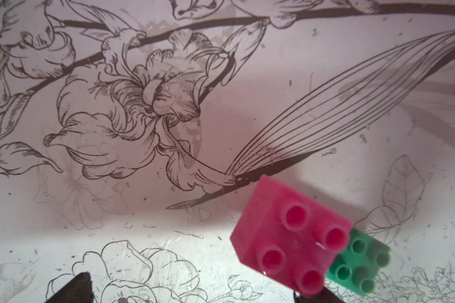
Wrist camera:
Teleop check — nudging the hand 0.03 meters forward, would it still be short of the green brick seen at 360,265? no
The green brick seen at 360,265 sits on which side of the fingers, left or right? The answer is right.
